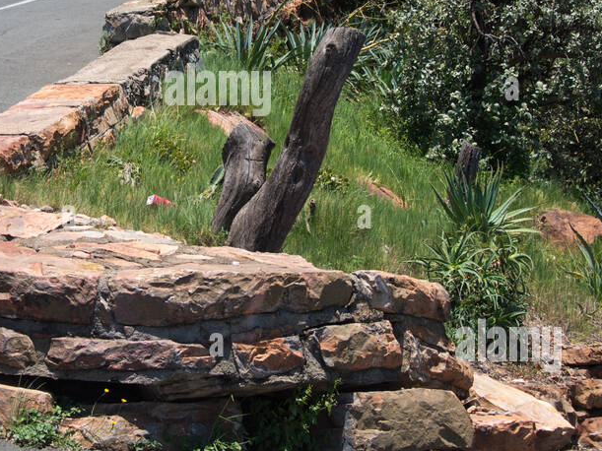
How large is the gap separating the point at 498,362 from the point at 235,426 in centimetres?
281

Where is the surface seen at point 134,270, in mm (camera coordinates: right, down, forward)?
(-809, 218, 5146)

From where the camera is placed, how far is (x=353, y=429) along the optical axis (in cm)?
589

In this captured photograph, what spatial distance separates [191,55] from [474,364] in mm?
4327

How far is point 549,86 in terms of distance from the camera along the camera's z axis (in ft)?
36.0

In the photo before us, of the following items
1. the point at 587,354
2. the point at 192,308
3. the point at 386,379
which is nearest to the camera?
the point at 192,308

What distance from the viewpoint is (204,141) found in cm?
859

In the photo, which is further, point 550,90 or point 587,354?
point 550,90

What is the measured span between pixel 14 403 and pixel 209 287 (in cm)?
110

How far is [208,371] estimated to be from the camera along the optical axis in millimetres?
5176

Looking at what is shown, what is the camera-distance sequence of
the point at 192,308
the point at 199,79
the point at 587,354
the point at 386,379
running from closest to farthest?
the point at 192,308
the point at 386,379
the point at 587,354
the point at 199,79

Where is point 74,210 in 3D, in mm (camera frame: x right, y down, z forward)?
(-1432, -93, 6639)

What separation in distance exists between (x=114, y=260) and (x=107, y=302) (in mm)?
363

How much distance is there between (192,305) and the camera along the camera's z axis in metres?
5.07

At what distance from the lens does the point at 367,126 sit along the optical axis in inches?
456

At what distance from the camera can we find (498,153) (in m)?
11.4

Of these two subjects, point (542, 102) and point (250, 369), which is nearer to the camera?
point (250, 369)

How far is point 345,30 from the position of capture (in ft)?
22.1

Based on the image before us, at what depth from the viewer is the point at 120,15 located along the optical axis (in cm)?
1048

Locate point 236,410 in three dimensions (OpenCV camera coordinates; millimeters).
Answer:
(-335, 951, 5572)

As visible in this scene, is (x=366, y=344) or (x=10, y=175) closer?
(x=366, y=344)

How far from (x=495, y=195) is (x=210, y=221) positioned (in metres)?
2.65

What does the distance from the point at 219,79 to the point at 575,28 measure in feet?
12.4
